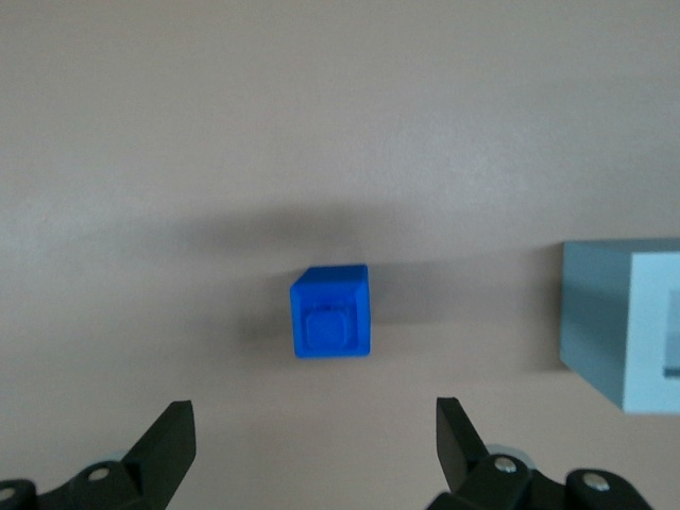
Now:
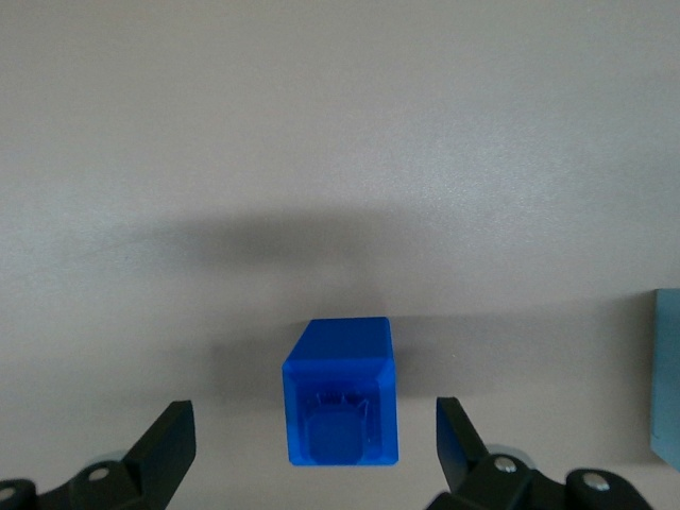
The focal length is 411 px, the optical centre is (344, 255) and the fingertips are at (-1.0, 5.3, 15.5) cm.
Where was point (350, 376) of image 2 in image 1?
[337, 295]
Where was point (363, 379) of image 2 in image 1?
[346, 296]
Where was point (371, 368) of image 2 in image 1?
[351, 288]
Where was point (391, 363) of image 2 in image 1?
[365, 285]
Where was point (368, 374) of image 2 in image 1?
[349, 292]
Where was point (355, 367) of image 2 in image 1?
[340, 287]
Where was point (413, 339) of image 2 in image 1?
[385, 279]
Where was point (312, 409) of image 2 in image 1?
[311, 311]
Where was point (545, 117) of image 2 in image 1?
[482, 112]
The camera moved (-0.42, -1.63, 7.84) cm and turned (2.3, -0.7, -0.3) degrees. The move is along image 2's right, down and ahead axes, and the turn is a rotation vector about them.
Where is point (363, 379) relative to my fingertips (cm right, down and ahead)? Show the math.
In image 1: (346, 296)
Lens distortion: small
Without the rotation = (346, 296) rotated by (-2.3, 0.7, 0.3) degrees = (351, 313)
Disparity in y = 313 - 379 = -66 px
Pixels from centre = 313 - 255 = 58 px
Depth = (focal length × move down - pixels from centre × move ahead) / disparity = (411 × (-1.63) - 58 × 7.84) / (-66) = (-669.93 - 454.72) / (-66) = -1124.65 / (-66) = 17.0 cm
Right of the camera = (x - centre x) × depth / focal length = (363 - 344) × 17.0 / 411 = 0.8 cm
Down from the camera = (y - centre y) × depth / focal length = (379 - 255) × 17.0 / 411 = 5.1 cm
Offset = (right, down, depth) - fingertips = (0.8, 5.1, 17.0) - (-1.0, 5.3, 15.5) = (1.8, -0.2, 1.5) cm
Would the fingertips close on that exact spot? no
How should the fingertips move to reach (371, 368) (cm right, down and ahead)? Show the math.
In image 1: (351, 288)
Lens distortion: small
Without the rotation = (351, 288) rotated by (-2.3, 0.7, 0.3) degrees = (356, 305)
Disparity in y = 305 - 368 = -63 px
Pixels from centre = 305 - 255 = 50 px
Depth = (focal length × move down - pixels from centre × move ahead) / disparity = (411 × (-1.63) - 50 × 7.84) / (-63) = (-669.93 - 392) / (-63) = -1061.93 / (-63) = 16.9 cm
Right of the camera = (x - centre x) × depth / focal length = (371 - 344) × 16.9 / 411 = 1.1 cm
Down from the camera = (y - centre y) × depth / focal length = (368 - 255) × 16.9 / 411 = 4.6 cm
Offset = (right, down, depth) - fingertips = (1.1, 4.6, 16.9) - (-1.0, 5.3, 15.5) = (2.1, -0.7, 1.4) cm
Would the fingertips close on that exact spot? maybe
